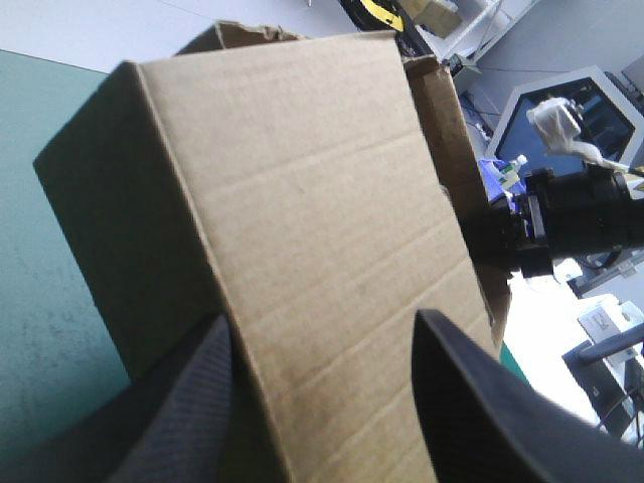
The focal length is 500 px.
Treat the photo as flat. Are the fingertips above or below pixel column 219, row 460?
In the photo, the fingertips are above pixel column 219, row 460.

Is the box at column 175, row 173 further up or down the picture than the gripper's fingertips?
In the picture, the box at column 175, row 173 appears further up.

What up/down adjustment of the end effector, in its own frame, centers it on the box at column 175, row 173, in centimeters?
Go 4.1 cm up.

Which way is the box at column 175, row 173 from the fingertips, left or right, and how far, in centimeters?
Looks like 3.4 cm to the left.

